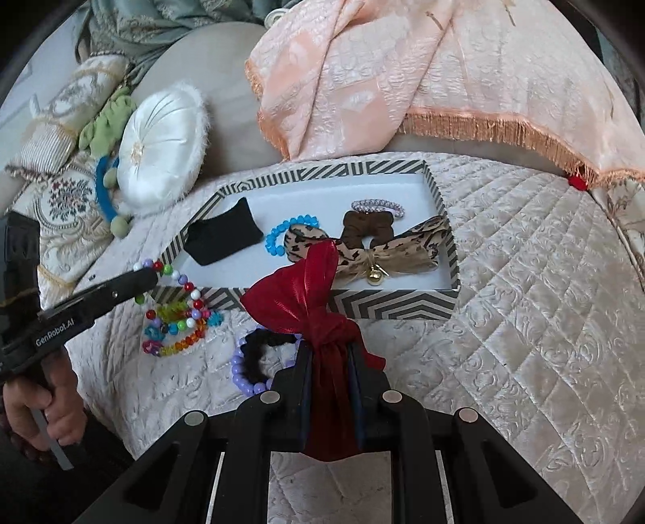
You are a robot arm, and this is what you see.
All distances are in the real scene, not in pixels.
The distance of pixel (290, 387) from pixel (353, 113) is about 18.1 inches.
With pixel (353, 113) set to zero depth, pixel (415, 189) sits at -3.1 inches.
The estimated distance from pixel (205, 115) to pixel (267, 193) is 13.5 inches.
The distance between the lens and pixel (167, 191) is 19.0 inches.
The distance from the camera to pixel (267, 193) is 14.4 inches.
